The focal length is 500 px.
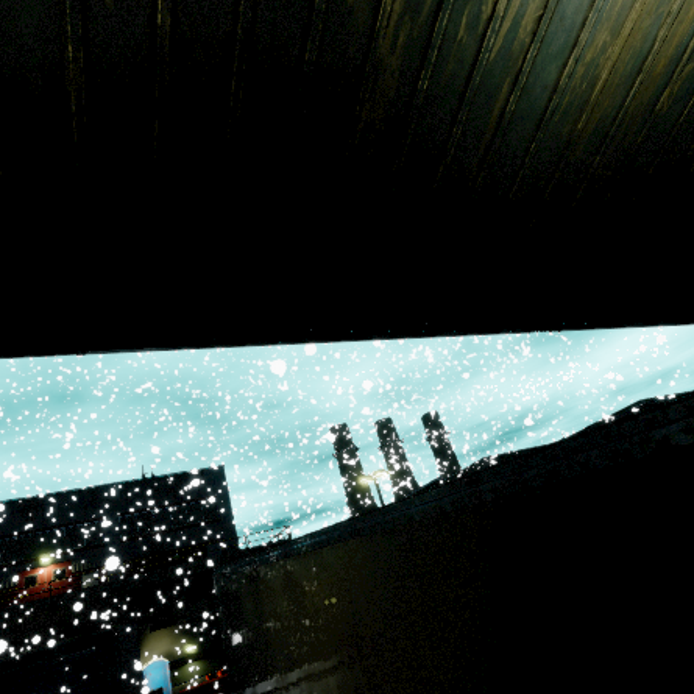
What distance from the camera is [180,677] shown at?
32046 millimetres

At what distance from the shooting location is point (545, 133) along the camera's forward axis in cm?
480

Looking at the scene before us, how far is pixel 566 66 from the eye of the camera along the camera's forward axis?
4.45 meters

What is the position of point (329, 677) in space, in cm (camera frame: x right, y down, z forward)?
(-21, 422, 618)

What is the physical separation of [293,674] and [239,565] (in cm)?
277

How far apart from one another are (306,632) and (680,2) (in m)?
8.21

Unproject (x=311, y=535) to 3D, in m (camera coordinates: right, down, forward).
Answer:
(-0.47, 2.54, 6.58)

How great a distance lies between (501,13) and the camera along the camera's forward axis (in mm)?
3932

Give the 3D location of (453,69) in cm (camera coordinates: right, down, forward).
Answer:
(85, -219, 404)

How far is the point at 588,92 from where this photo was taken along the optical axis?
4722mm

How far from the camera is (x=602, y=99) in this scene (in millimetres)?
4834

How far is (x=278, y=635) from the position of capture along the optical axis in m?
7.87

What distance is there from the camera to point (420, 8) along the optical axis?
3.67 m

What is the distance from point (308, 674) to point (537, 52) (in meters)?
7.82

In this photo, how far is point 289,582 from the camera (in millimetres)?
7299

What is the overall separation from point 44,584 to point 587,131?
38796mm
